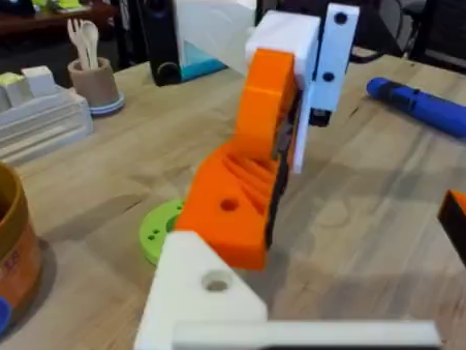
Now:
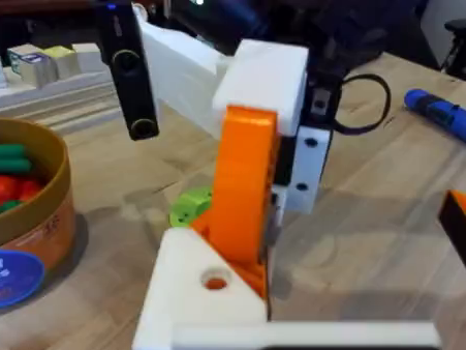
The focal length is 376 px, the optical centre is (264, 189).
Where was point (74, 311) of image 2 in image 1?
[47, 346]
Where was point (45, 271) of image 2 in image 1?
[11, 310]
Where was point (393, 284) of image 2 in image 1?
[369, 275]
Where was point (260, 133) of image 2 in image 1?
moved
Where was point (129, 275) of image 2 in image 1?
[102, 302]
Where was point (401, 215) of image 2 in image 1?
[372, 205]
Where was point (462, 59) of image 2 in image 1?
[422, 42]
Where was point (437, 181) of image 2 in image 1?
[406, 167]
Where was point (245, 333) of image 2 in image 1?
on the gripper
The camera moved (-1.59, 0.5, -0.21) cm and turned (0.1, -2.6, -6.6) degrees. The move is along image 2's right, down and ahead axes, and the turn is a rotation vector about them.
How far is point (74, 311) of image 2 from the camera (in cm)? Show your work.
Same point in image 1: (47, 346)
Lens distortion: small
With the camera's turn undone = (47, 346) rotated by (-0.1, 2.6, 6.6) degrees = (53, 318)
Shift in x = 53 - 74 = -21 px
Pixels from centre = 53 - 264 = -211 px
Depth = (focal length * move right - pixels from centre * move ahead) / shift = (376 * (-1.59) - (-211) * (-0.21)) / (-21) = (-597.84 - 44.31) / (-21) = -642.15 / (-21) = 30.6 cm
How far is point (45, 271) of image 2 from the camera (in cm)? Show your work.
Same point in image 1: (11, 310)
Lens distortion: small
With the camera's turn undone = (11, 310) rotated by (-0.1, 2.6, 6.6) degrees = (23, 279)
Shift in x = 23 - 45 = -22 px
Pixels from centre = 23 - 264 = -241 px
Depth = (focal length * move right - pixels from centre * move ahead) / shift = (376 * (-1.59) - (-241) * (-0.21)) / (-22) = (-597.84 - 50.61) / (-22) = -648.45 / (-22) = 29.5 cm
